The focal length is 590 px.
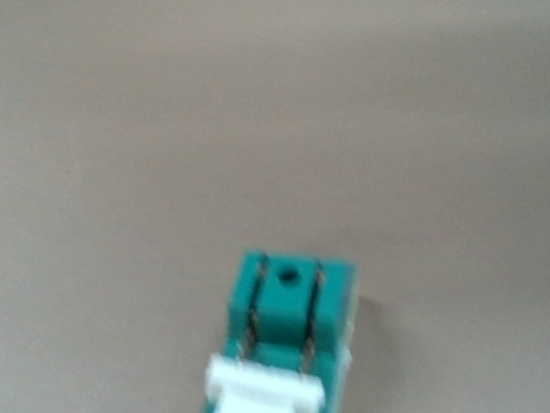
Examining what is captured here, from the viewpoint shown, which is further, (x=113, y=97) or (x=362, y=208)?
(x=113, y=97)

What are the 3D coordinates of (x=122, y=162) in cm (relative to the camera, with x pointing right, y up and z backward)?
(-9.5, 2.7, -36.0)

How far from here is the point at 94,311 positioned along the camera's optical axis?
278mm

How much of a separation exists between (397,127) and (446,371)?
0.538 ft

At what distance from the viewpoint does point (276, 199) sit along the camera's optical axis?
0.322 meters

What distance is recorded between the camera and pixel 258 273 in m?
0.226

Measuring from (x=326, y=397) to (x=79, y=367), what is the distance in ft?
0.391

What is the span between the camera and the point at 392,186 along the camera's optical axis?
1.056ft

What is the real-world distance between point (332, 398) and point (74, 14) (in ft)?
1.439

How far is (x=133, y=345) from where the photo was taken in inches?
10.29

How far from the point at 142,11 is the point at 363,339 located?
36.8cm

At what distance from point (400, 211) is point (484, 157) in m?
0.063

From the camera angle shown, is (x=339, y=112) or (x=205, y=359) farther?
(x=339, y=112)

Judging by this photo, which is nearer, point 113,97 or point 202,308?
point 202,308

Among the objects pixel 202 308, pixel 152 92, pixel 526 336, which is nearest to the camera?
pixel 526 336

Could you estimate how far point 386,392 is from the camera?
23.5cm

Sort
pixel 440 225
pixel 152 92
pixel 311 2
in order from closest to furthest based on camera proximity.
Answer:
pixel 440 225 < pixel 152 92 < pixel 311 2

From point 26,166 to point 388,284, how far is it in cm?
23.8

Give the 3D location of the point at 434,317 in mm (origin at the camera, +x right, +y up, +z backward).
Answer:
(70, -49, -259)

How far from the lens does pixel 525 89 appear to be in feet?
1.221

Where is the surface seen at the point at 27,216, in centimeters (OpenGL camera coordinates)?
(-14.5, -0.6, -33.2)

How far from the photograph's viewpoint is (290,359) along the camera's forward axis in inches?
8.33

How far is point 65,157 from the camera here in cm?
36.8
